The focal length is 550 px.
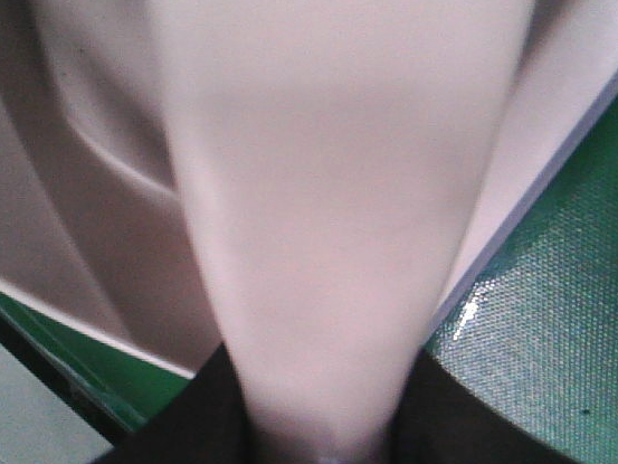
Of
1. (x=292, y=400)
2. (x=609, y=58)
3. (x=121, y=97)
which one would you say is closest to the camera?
(x=292, y=400)

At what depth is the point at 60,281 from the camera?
13.2 centimetres

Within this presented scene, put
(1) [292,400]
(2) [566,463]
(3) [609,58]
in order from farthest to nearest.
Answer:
(3) [609,58] > (1) [292,400] > (2) [566,463]

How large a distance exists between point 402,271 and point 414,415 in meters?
0.020

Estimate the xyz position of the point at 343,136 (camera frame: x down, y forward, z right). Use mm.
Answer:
(-13, 74, 5)

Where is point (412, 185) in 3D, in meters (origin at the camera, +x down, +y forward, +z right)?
(-0.007, 0.077, 0.015)

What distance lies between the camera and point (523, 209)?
148mm

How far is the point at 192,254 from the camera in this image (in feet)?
0.513

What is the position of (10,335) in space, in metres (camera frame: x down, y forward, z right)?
(0.042, 0.228, -0.121)

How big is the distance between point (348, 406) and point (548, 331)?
9.6 cm

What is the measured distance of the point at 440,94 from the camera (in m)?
0.074

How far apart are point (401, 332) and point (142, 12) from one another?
0.350 ft

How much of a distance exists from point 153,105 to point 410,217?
0.099 meters

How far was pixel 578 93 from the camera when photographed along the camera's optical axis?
13.2cm

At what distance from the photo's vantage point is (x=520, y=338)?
0.539 ft

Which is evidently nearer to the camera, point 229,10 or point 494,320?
point 229,10

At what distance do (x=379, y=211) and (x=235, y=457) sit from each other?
3.8cm

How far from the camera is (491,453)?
0.220ft

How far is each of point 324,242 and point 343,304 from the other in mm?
11

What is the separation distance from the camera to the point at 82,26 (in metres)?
0.144

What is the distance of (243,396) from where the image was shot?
3.35 inches

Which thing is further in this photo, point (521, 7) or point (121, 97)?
point (121, 97)

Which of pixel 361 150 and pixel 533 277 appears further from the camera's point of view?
pixel 533 277
